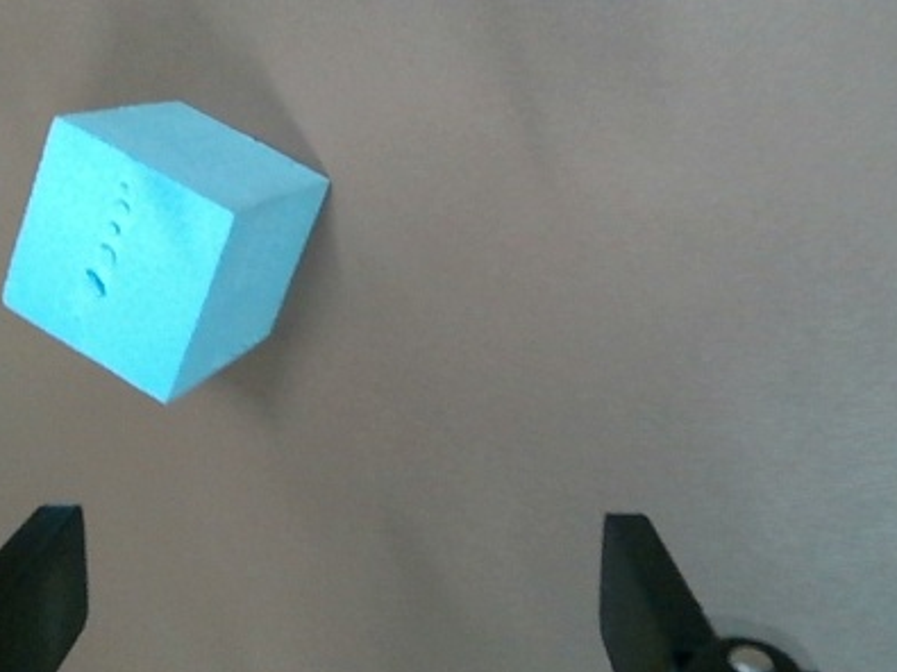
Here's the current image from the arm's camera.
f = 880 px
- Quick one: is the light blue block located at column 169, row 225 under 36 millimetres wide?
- No
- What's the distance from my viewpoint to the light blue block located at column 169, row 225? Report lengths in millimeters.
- About 227 millimetres
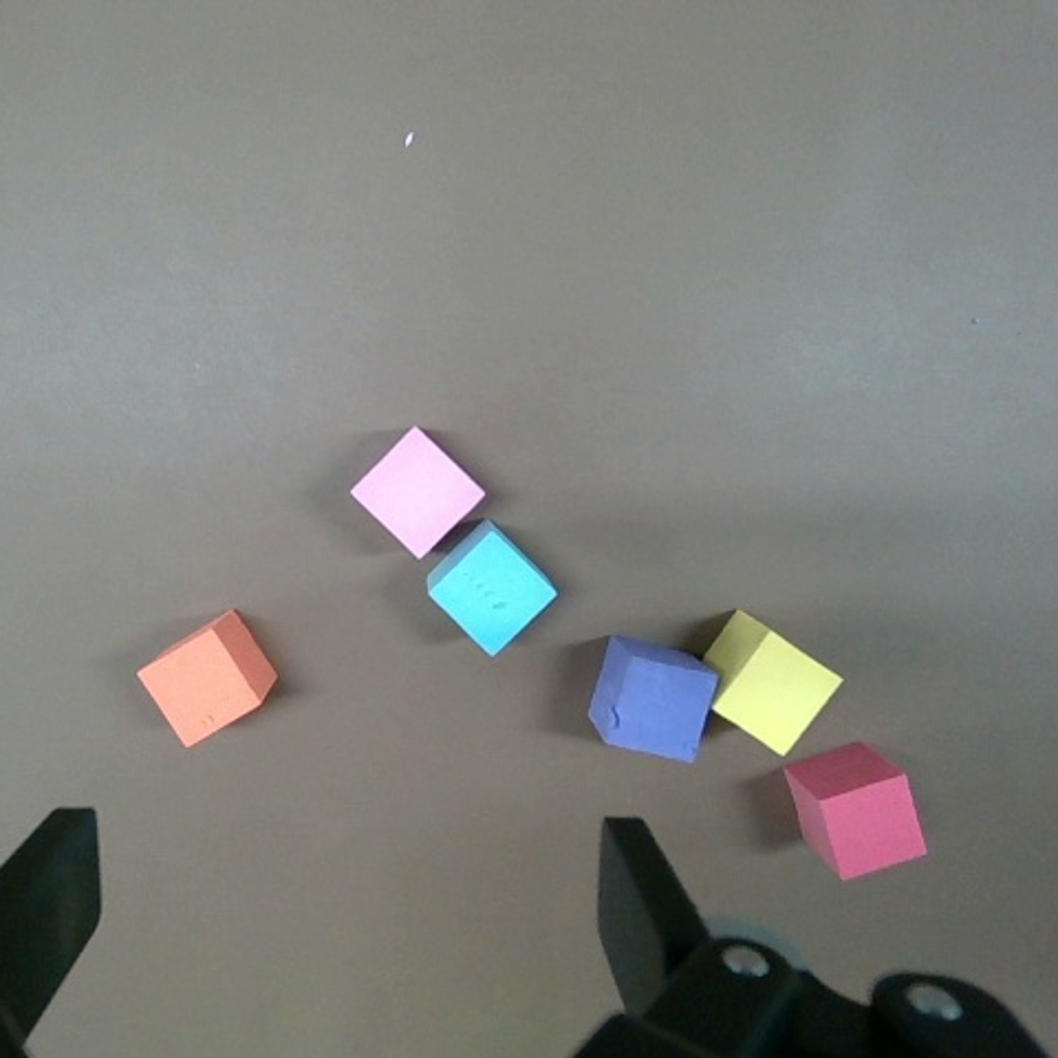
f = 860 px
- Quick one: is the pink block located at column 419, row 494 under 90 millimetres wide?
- Yes
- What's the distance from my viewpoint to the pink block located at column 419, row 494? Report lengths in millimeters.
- About 540 millimetres
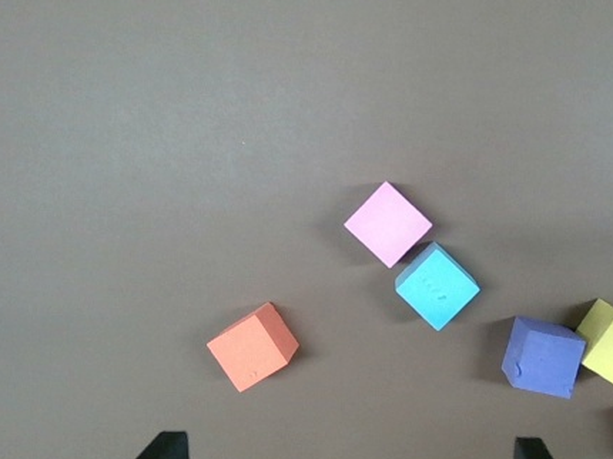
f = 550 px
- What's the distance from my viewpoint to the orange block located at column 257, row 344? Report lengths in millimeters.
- About 552 millimetres
